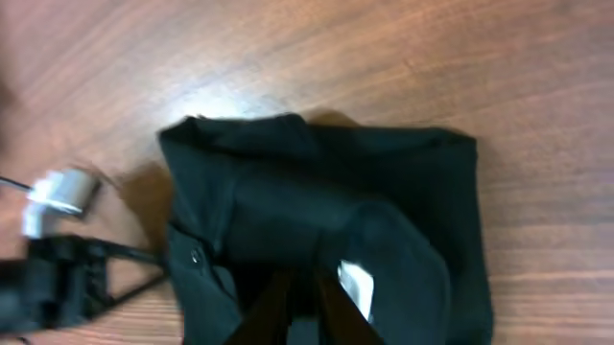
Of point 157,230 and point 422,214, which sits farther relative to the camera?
point 157,230

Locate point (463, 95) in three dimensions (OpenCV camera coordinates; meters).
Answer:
(0.088, -0.042, 0.171)

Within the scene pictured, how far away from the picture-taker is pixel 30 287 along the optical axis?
21.4 cm

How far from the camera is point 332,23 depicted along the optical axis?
197 mm

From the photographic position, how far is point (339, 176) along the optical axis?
0.636ft

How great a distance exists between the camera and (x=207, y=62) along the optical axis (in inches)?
9.64

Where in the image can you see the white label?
(355, 284)

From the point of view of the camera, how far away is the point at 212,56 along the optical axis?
24.2 centimetres

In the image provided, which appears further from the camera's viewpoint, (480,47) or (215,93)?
(215,93)

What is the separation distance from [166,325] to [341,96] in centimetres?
29.0

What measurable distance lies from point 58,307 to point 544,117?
0.334 m

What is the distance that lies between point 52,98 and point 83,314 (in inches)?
10.06

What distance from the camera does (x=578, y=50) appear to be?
14.8cm

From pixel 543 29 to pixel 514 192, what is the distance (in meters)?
0.083

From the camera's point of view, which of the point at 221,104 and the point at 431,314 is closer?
the point at 431,314

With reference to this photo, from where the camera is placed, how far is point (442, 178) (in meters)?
0.177

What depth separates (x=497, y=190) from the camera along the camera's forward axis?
17.1 centimetres

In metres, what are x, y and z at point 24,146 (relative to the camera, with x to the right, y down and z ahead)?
(-0.354, -0.032, 0.390)

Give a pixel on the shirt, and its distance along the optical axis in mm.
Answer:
[317, 202], 182 mm
